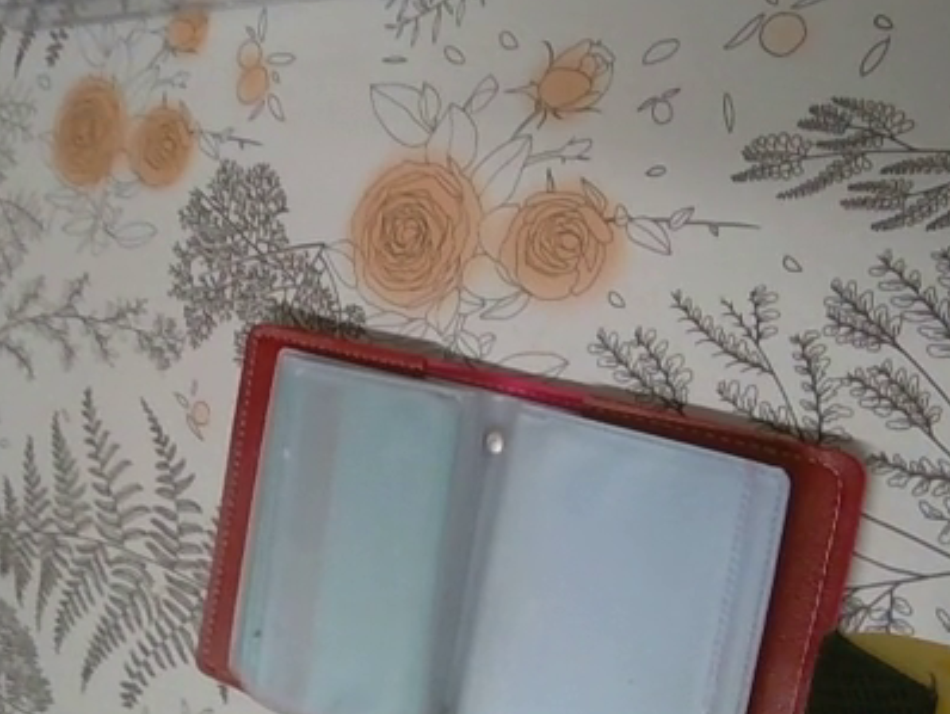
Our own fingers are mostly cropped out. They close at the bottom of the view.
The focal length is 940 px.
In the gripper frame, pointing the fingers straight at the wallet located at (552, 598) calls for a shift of 4.6 cm right and 7.1 cm down.
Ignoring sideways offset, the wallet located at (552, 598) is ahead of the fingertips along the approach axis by 9.4 cm.
